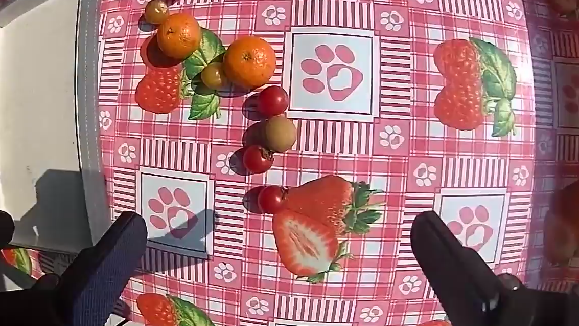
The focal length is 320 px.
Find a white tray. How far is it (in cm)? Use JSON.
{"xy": [39, 148], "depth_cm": 27.7}
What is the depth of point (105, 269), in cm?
7.5
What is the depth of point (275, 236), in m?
0.241
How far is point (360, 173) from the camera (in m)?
0.234
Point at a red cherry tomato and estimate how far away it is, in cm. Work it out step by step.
Pixel: (272, 102)
Endpoints: (257, 101), (288, 101)
Size in pixels = 288 - 257 = 31 px
True size ~ 2.3 cm
Depth = focal length * true size / size in pixels = 320 * 2.3 / 31 = 23.7 cm
